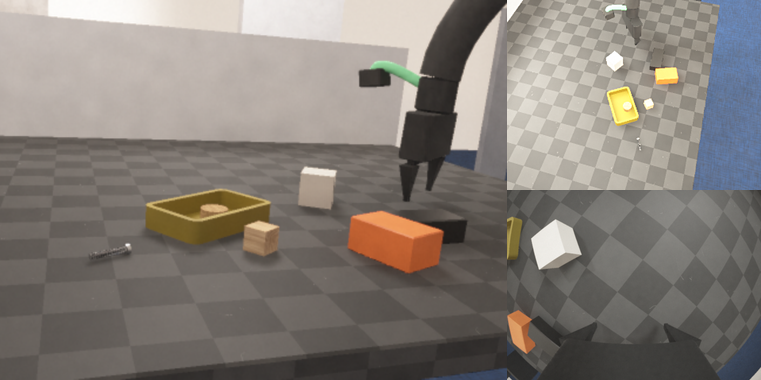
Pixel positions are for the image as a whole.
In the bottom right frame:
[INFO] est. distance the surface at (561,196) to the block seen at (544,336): 224 mm.
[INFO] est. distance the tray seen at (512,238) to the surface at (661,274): 257 mm.
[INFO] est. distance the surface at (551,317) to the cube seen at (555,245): 126 mm.
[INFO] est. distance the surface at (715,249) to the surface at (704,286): 59 mm.
